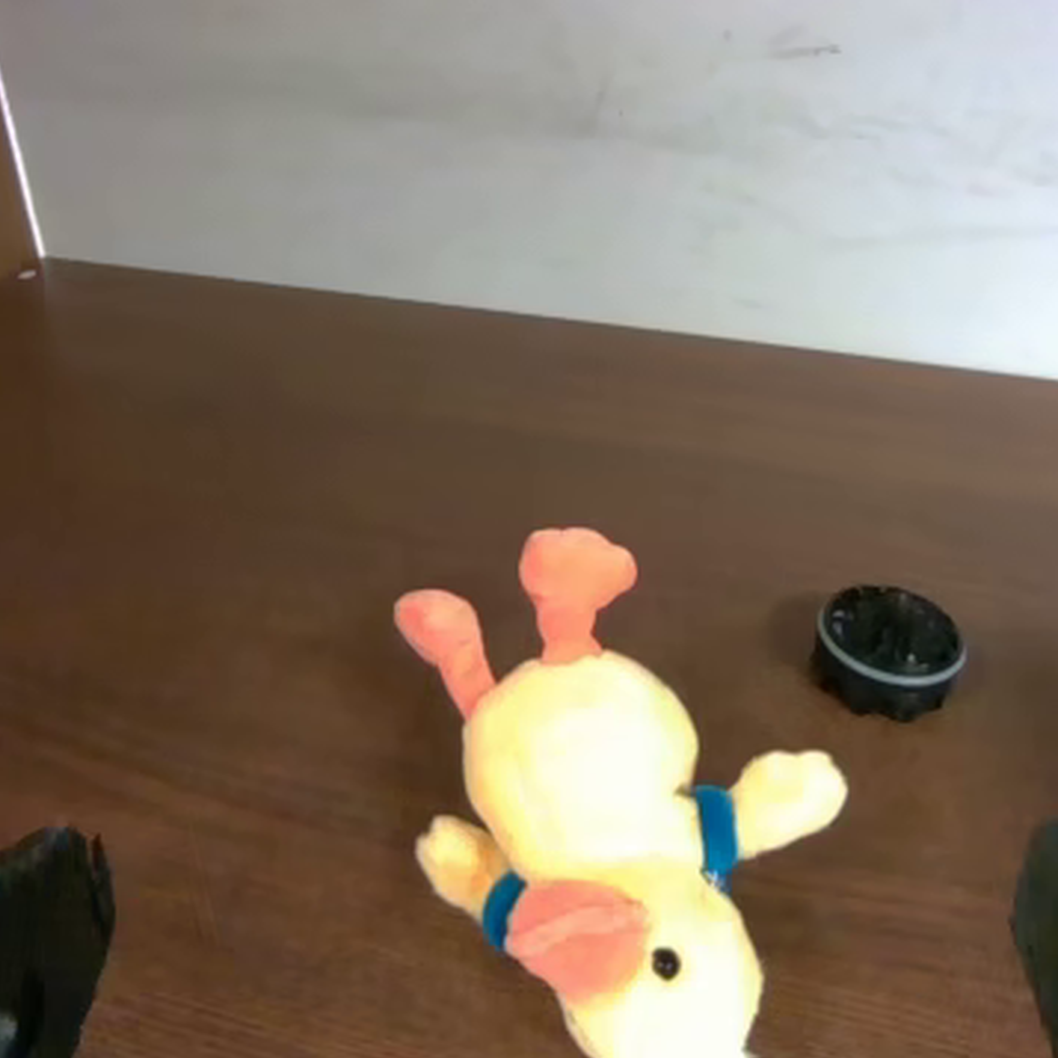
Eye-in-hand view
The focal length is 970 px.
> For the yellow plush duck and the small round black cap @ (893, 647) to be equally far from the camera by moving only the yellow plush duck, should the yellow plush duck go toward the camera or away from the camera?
away from the camera
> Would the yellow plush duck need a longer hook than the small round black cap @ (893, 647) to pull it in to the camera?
no
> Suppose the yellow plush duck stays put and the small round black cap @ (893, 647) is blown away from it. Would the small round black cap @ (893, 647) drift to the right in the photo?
yes
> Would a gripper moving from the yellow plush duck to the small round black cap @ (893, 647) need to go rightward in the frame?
yes
